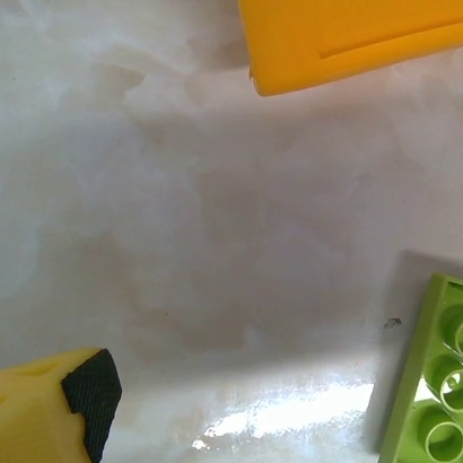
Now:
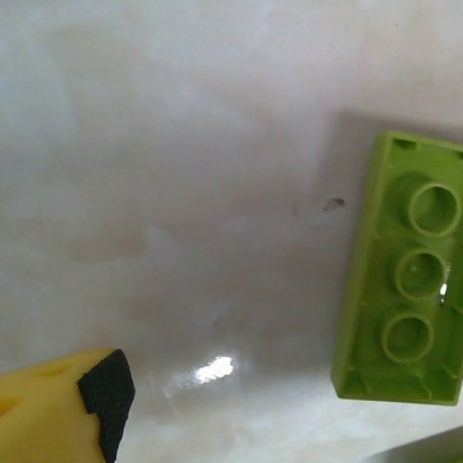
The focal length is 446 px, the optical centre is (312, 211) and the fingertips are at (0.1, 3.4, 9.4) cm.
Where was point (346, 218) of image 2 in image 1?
[401, 335]
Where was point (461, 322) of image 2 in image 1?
out of view
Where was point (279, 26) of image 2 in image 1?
[365, 185]
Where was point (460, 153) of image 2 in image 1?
out of view
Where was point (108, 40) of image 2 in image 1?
[240, 182]
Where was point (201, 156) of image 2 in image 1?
[295, 274]
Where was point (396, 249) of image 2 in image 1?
[441, 366]
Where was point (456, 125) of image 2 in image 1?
out of view
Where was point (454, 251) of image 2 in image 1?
out of view
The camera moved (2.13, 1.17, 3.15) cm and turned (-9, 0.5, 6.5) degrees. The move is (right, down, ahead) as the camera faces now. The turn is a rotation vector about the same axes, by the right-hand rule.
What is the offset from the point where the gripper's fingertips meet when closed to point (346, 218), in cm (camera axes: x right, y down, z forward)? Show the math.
Match in image 1: (401, 335)
Lens distortion: small
Corrected for the turn = (401, 335) rotated by (9, -0.5, -6.5) degrees = (404, 252)
Shift in x = 404 - 346 = 58 px
Pixels from centre = 404 - 312 = 92 px
Depth = (focal length * move right - pixels from centre * move ahead) / shift = (446 * 2.13 - 92 * 3.15) / 58 = (949.98 - 289.8) / 58 = 660.18 / 58 = 11.4 cm
Right of the camera = (x - centre x) * depth / focal length = (346 - 312) * 11.4 / 446 = 0.9 cm
Down from the camera = (y - centre y) * depth / focal length = (218 - 211) * 11.4 / 446 = 0.2 cm
From the fingertips = (right, down, depth) - fingertips = (0.9, 0.2, 11.4) - (0.1, 3.4, 9.4) = (0.8, -3.2, 2.0) cm
Is that point where the fingertips would close? no
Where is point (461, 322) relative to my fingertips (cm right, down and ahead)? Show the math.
Match in image 1: out of view, so can't triangulate
Estimated depth: about 11.2 cm
Right of the camera = (x - centre x) * depth / focal length = (461 - 312) * 11.2 / 446 = 3.7 cm
Down from the camera = (y - centre y) * depth / focal length = (322 - 211) * 11.2 / 446 = 2.8 cm
From the fingertips = (right, down, depth) - fingertips = (3.7, 2.8, 11.2) - (0.1, 3.4, 9.4) = (3.6, -0.6, 1.8) cm
Is that point where the fingertips would close? no
